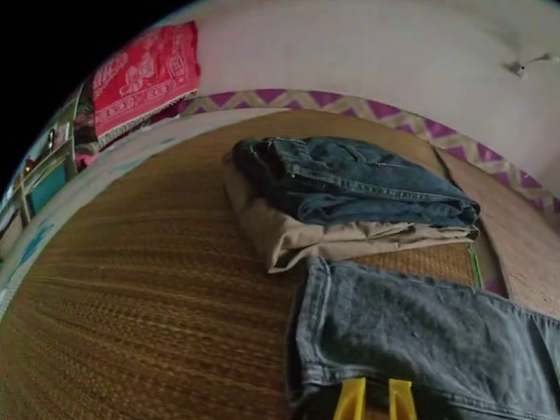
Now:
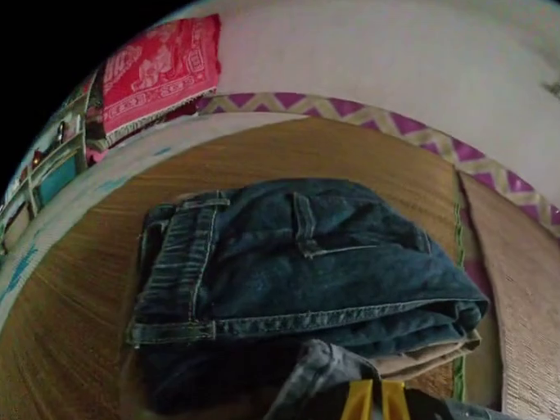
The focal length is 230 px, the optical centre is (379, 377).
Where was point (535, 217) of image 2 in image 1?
[507, 182]
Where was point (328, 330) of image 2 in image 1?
[394, 200]
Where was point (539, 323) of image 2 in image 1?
[518, 246]
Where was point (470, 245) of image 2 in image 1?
hidden
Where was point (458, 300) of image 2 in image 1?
[461, 200]
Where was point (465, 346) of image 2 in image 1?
[469, 237]
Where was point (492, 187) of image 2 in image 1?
[464, 158]
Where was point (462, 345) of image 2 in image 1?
[467, 236]
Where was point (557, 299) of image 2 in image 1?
[532, 237]
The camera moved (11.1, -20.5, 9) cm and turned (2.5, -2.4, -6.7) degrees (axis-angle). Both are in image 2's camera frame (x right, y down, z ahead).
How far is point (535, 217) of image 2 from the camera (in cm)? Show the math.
In image 1: (507, 182)
Lens distortion: too large to triangulate
Estimated depth ≈ 128.2 cm
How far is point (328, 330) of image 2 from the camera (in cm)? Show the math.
In image 1: (394, 200)
Lens distortion: too large to triangulate
Estimated depth ≈ 20.6 cm
